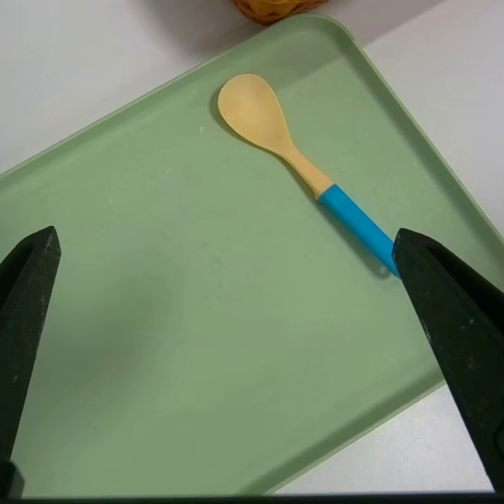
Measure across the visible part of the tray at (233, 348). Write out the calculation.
Real size ~ 27.1 cm
Edge pixels: (100, 119), (300, 470)
Size in pixels = sqrt((300 - 100)**2 + (470 - 119)**2) = 404 px
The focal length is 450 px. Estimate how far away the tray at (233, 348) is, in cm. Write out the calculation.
Depth = focal length * real size / size in pixels = 450 * 27.1 / 404 = 30.2 cm
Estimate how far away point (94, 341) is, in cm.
30.1
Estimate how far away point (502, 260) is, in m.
0.296
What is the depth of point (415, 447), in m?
0.281
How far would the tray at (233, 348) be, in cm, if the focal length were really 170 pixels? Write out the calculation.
Depth = focal length * real size / size in pixels = 170 * 27.1 / 404 = 11.4 cm
